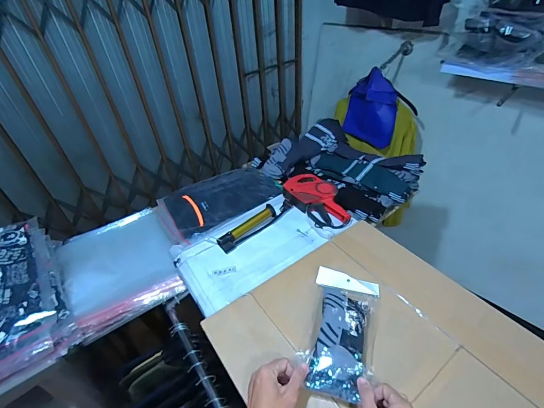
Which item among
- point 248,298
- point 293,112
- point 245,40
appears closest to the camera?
point 248,298

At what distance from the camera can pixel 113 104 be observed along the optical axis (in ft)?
5.540

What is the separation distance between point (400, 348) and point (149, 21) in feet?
5.687

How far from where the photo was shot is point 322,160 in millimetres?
1274

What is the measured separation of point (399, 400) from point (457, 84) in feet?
4.598

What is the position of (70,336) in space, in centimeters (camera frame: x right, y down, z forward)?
(-38.7, 25.4, 59.0)

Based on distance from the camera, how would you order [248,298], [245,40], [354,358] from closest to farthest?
[354,358]
[248,298]
[245,40]

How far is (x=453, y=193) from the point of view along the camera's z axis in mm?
1610

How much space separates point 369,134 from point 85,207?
5.219 ft

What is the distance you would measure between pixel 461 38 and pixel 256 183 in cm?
97.3

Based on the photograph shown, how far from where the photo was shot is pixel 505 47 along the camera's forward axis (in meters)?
1.065

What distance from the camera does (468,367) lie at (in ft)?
1.778

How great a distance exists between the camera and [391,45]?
1576mm

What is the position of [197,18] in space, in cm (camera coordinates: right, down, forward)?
(-39.4, -97.6, 161.1)

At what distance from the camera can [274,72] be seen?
2039 millimetres

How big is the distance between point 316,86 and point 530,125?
1168 millimetres

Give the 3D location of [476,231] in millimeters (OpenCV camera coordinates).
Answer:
(1061, 143, 1592)

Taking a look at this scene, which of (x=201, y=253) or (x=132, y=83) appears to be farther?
(x=132, y=83)

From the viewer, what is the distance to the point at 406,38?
1.517 metres

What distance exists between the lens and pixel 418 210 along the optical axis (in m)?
1.757

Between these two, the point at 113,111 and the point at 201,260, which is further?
the point at 113,111

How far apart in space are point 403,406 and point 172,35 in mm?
1804
